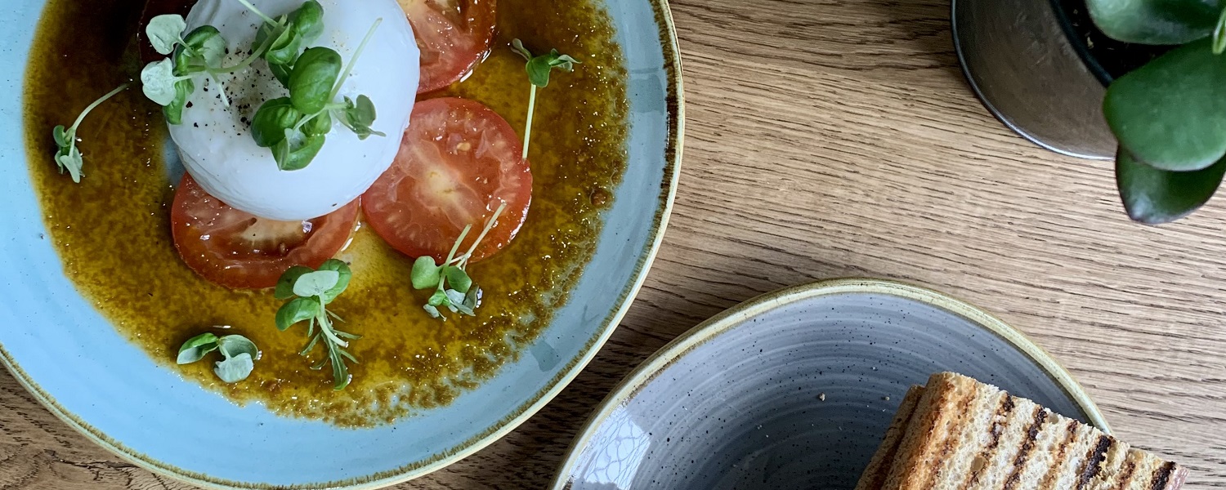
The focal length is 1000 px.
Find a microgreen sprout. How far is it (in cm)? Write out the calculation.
Position in the image: (309, 100)
Opposite edges: (281, 168), (379, 19)
Apparent size = √((379 − 281)² + (168 − 19)²) = 178 px
Physical size ≈ 5.5 cm
Distance = focal length × physical size ÷ apparent size = 1000 × 5.5 ÷ 178 = 30.9 cm
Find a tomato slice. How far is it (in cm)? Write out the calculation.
Position in the image: (252, 240)
Opposite edges: (173, 233), (342, 245)
Apparent size = √((342 − 173)² + (245 − 233)²) = 169 px
Physical size ≈ 6.2 cm
Distance = focal length × physical size ÷ apparent size = 1000 × 6.2 ÷ 169 = 36.7 cm
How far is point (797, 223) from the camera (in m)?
0.379
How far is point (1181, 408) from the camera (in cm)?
38.6
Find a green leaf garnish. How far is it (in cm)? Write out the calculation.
Position in the image: (318, 313)
Opposite edges: (304, 267), (340, 389)
Apparent size = √((340 − 304)² + (389 − 267)²) = 127 px
Physical size ≈ 4.4 cm
Distance = focal length × physical size ÷ apparent size = 1000 × 4.4 ÷ 127 = 34.6 cm
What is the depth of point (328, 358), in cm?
36.2
